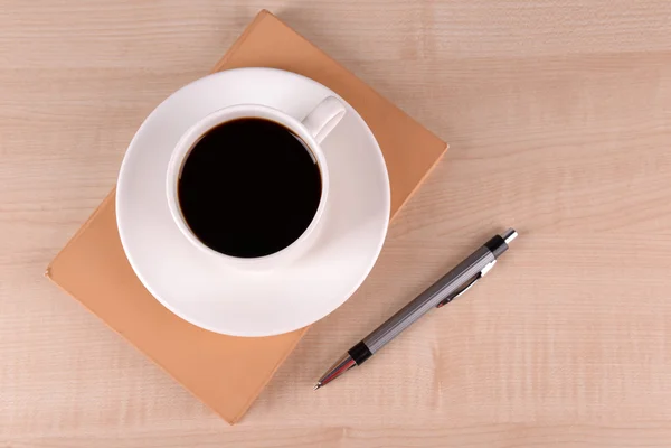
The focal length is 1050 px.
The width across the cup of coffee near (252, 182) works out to 84mm.
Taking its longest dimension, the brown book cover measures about 195mm.
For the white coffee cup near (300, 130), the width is 80mm.
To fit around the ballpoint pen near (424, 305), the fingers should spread 10mm.
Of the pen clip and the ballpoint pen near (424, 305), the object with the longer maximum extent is the ballpoint pen.
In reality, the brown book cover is 134mm wide.
